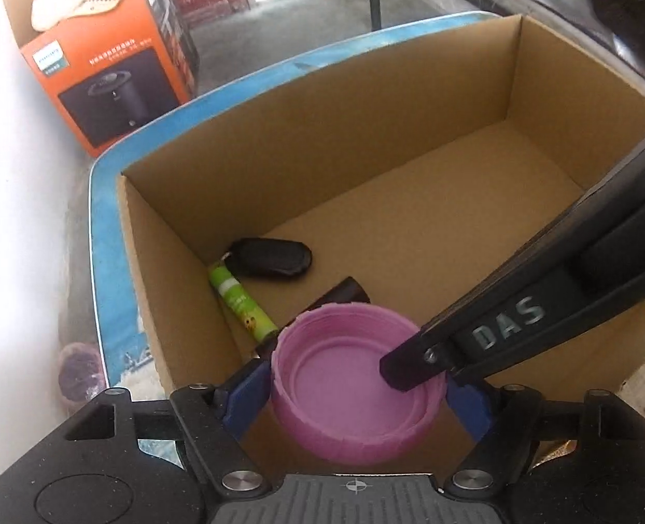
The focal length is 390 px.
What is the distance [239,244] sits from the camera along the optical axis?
0.27m

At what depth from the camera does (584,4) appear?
0.37 metres

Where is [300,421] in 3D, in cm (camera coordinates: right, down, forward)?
(-0.8, 5.1, 11.8)

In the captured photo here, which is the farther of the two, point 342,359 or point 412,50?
point 412,50

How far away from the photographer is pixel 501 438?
70 mm

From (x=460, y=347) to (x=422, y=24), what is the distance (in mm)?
476

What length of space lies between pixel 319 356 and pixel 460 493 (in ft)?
0.31

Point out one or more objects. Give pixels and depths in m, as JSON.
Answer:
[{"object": "black key fob", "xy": [274, 257], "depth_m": 0.261}, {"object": "pink cap", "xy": [357, 392], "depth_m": 0.136}, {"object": "open cardboard box", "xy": [305, 153], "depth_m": 0.245}, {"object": "green tube", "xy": [241, 305], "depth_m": 0.244}]

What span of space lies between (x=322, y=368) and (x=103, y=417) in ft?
0.28

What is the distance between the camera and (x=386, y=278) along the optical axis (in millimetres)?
251

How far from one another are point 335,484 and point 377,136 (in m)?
0.24

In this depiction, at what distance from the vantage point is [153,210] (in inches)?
8.44

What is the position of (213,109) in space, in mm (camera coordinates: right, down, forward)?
(-119, -163, 384)

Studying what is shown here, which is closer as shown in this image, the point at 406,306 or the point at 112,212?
the point at 406,306

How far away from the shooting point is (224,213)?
250 mm

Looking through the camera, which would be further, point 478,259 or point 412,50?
point 478,259

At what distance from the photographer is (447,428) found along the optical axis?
196 millimetres

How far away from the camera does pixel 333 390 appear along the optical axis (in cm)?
13.7
